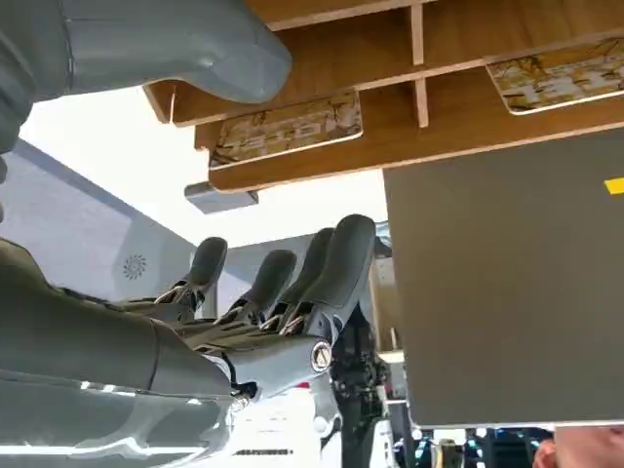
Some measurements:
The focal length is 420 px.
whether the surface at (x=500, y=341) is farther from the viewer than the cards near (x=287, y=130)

yes

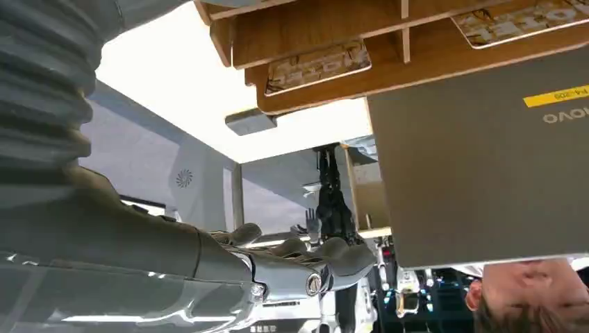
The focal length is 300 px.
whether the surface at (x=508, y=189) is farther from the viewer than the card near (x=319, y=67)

yes

